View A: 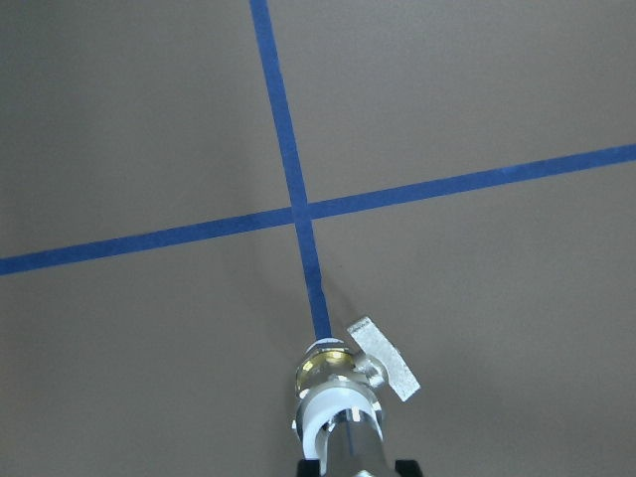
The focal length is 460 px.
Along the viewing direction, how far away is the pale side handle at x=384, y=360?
8.9 inches.
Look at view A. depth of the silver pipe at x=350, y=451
6.0 inches.
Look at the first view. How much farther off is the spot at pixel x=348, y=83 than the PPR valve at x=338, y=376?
2.3 inches.
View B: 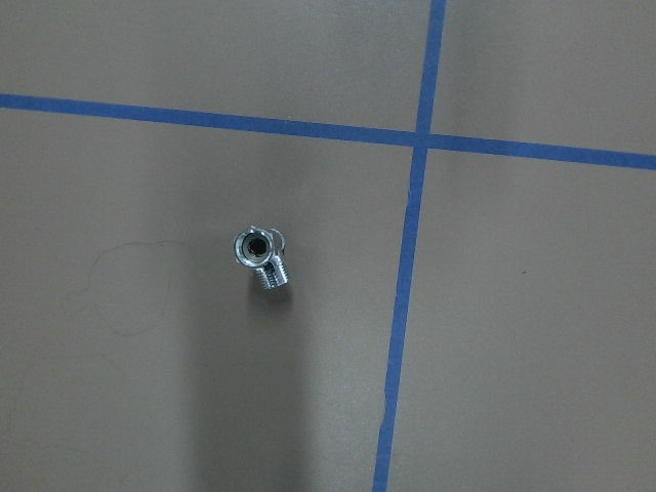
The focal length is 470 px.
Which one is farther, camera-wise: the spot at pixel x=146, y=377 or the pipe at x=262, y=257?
The spot at pixel x=146, y=377.
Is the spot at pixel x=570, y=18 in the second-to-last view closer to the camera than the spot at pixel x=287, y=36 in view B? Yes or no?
Yes.
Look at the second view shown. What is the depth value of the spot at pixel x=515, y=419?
13.2 inches.
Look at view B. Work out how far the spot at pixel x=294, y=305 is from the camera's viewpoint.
13.4 inches.
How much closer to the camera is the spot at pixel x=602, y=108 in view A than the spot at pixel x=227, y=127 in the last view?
2.6 inches.
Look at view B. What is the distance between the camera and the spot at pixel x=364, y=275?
13.2 inches.
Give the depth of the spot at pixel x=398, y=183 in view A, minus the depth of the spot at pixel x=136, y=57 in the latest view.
-2.6 inches.
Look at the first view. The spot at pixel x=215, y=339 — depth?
10.9 inches.
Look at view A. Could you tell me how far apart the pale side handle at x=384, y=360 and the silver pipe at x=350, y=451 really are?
3.1 inches.
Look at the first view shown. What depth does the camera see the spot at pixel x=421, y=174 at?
10.7 inches.
